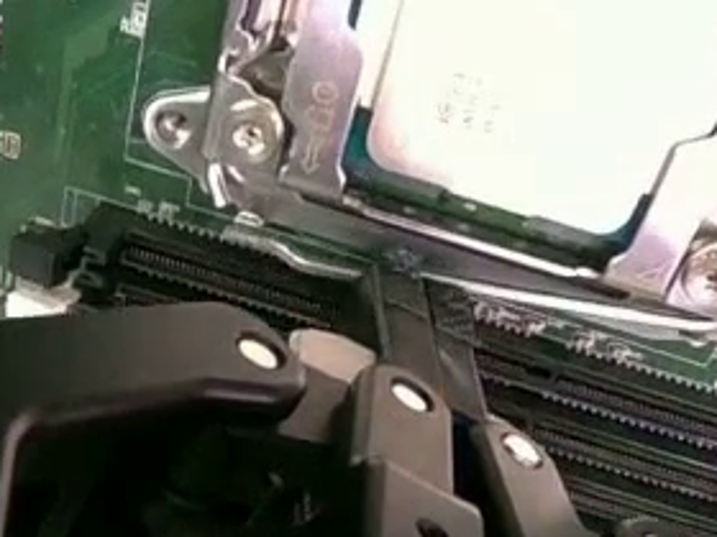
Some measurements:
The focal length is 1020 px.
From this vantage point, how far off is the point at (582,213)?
Relative to the camera, the point at (582,213) sits at a depth of 5.7 inches.
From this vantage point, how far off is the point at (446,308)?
Relative to the camera, the point at (446,308) sits at a depth of 5.9 inches.
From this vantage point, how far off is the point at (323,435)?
Relative to the camera, the point at (323,435) sits at a depth of 4.3 inches.
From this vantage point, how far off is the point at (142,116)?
Relative to the camera, the point at (142,116) sits at a depth of 6.1 inches.
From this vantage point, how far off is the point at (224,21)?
Relative to the camera, the point at (224,21) sits at a depth of 5.8 inches.
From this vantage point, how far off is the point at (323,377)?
Relative to the camera, the point at (323,377) sits at a depth of 4.7 inches.
